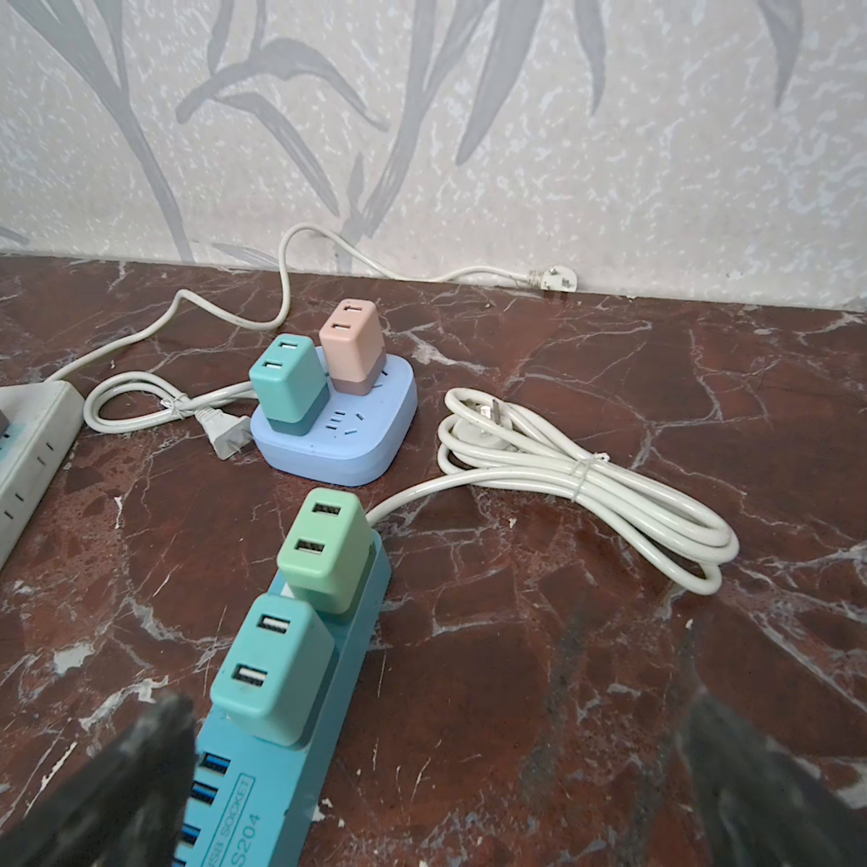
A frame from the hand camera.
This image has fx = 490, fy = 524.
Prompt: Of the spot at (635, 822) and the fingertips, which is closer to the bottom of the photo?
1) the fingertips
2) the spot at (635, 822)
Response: 2) the spot at (635, 822)

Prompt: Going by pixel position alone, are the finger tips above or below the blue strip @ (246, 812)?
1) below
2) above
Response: 2) above

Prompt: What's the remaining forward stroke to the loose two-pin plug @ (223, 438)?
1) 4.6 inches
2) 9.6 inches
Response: 2) 9.6 inches

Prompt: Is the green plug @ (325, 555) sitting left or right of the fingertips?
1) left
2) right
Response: 1) left

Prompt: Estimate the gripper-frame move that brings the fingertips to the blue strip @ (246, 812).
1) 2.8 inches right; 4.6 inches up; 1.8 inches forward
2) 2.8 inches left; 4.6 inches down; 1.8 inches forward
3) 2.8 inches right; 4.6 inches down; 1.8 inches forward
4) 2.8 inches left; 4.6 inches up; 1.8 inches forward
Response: 2) 2.8 inches left; 4.6 inches down; 1.8 inches forward

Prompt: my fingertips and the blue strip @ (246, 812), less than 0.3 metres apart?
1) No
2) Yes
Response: 2) Yes

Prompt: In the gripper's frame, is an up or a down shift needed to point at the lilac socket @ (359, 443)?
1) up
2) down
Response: 2) down

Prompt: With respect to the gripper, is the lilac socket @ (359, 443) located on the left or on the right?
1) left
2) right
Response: 1) left

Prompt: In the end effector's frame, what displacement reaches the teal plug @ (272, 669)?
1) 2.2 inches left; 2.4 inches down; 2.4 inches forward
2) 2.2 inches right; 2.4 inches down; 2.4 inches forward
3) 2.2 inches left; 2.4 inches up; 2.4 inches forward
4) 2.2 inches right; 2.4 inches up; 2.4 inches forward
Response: 1) 2.2 inches left; 2.4 inches down; 2.4 inches forward

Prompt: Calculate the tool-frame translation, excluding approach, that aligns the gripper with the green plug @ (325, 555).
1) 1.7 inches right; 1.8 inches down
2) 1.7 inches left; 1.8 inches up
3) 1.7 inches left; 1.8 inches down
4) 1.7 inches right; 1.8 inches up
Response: 3) 1.7 inches left; 1.8 inches down

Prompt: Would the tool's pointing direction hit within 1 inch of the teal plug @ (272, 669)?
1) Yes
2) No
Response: 2) No

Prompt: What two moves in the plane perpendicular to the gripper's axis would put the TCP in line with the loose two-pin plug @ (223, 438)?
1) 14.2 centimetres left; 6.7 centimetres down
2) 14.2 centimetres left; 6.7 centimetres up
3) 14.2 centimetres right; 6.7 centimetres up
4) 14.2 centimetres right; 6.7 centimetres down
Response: 1) 14.2 centimetres left; 6.7 centimetres down

